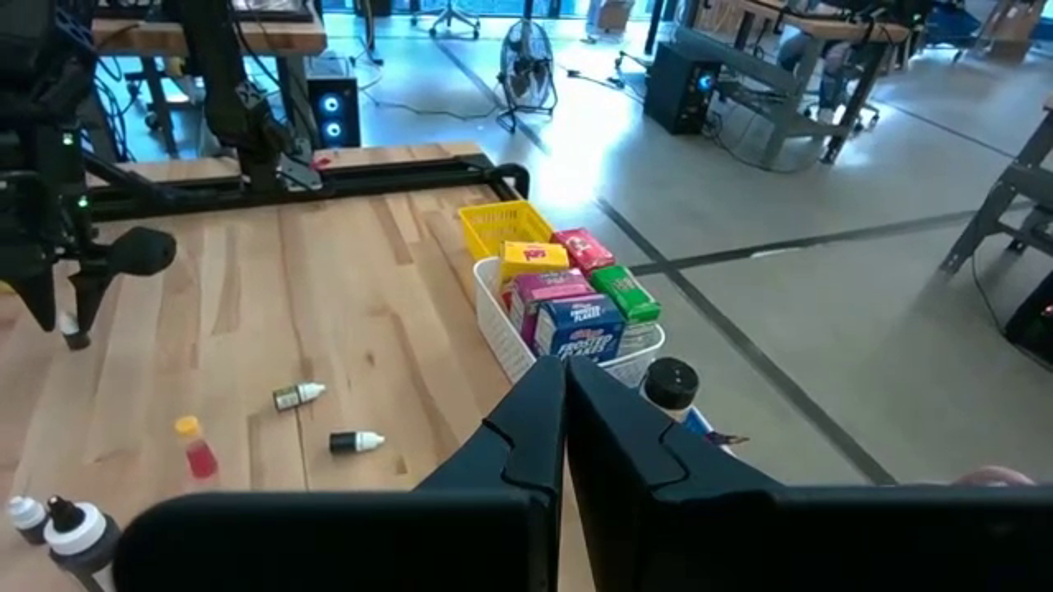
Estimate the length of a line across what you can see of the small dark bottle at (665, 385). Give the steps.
Physical size ≈ 4.4 cm
Endpoints: (645, 377), (694, 396)
Size in the image = sqrt((694 - 645)^2 + (396 - 377)^2) = 53 px
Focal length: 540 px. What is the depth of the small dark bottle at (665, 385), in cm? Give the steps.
Distance from the camera = focal length * physical size / size in the image = 540 * 4.4 / 53 = 44.8 cm
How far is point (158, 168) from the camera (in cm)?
85.1
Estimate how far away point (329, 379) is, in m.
0.56
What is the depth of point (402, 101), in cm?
346.5
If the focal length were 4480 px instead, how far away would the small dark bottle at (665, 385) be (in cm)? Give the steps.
Distance from the camera = focal length * physical size / size in the image = 4480 * 4.4 / 53 = 371.9 cm
